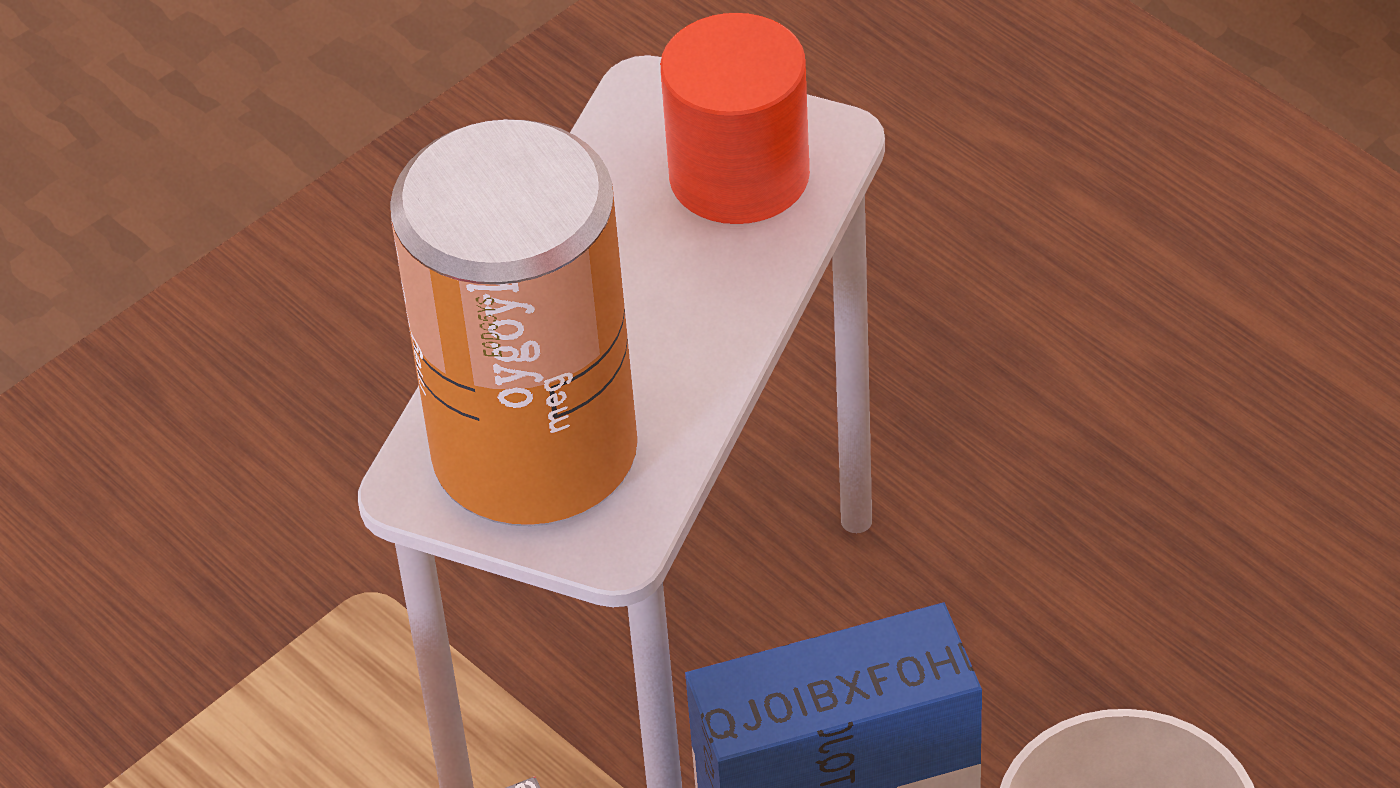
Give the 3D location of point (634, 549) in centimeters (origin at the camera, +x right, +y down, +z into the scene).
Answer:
(-2.0, 4.9, 114.6)

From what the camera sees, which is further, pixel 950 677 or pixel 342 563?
pixel 342 563

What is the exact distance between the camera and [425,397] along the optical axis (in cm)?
113.0

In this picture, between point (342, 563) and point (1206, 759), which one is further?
point (342, 563)

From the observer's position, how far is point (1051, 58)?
5.133 feet

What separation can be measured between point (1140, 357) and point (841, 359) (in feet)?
0.58

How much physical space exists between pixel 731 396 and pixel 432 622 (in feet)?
0.43

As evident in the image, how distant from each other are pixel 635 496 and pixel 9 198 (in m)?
1.74

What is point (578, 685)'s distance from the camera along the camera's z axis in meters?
1.36

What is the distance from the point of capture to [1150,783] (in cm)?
127.6

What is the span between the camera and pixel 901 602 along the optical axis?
138.1 cm

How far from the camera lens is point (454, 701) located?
49.68 inches

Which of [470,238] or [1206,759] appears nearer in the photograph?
[470,238]

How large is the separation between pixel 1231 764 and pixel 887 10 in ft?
1.54

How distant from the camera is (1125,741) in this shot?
4.132 feet

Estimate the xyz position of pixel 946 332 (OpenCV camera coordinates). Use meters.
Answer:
(0.099, -0.025, 1.467)

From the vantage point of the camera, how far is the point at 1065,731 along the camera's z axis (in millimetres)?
1247

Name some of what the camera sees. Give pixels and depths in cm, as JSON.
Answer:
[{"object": "cylinder", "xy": [736, 117], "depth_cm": 119.4}]
